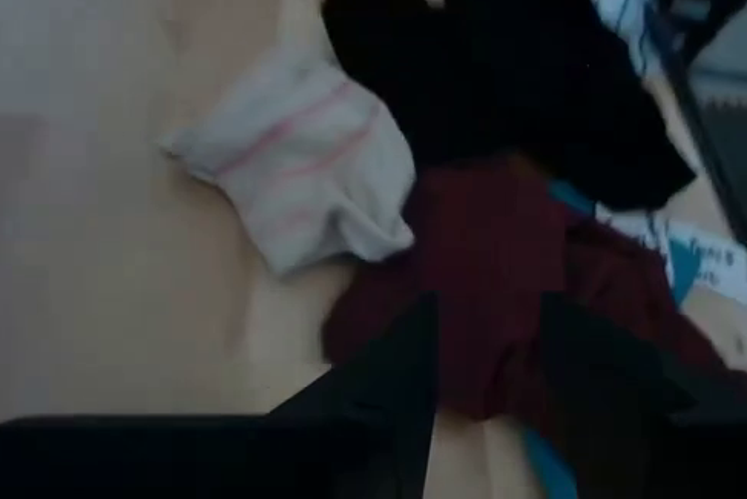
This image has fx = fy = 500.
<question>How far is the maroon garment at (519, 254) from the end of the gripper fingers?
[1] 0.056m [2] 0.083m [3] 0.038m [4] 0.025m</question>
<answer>2</answer>
